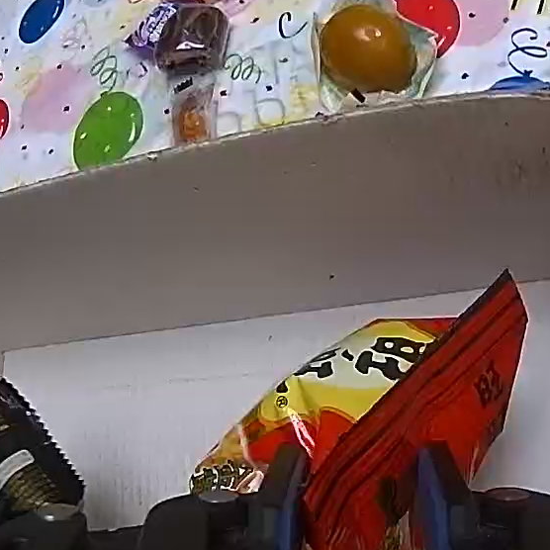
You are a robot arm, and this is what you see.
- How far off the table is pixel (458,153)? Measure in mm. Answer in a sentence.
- Its height is 87 mm.
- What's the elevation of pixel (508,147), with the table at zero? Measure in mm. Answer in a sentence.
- It's 87 mm up.
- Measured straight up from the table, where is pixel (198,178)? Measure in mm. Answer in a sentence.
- It's 95 mm up.
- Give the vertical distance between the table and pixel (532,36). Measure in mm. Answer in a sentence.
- Its height is 0 mm.
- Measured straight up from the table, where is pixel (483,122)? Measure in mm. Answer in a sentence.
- It's 99 mm up.
